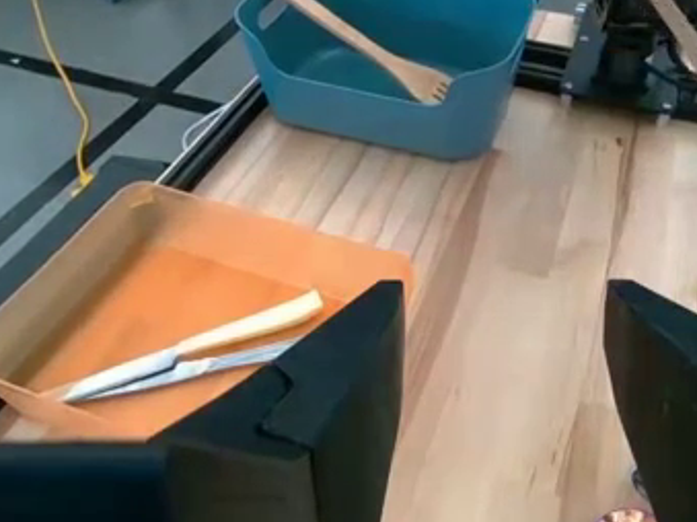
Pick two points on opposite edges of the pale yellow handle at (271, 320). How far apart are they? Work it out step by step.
Real size: about 11.0 cm
Endpoints: (180, 355), (322, 301)
Size in pixels = sqrt((322 - 180)^2 + (355 - 301)^2) = 152 px
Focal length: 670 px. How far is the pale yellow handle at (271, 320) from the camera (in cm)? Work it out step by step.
Depth = focal length * real size / size in pixels = 670 * 11.0 / 152 = 48.5 cm
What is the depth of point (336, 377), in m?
0.07
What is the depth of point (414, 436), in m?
0.46
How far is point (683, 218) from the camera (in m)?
0.62
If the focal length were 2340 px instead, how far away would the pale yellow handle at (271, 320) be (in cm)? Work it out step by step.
Depth = focal length * real size / size in pixels = 2340 * 11.0 / 152 = 169.3 cm
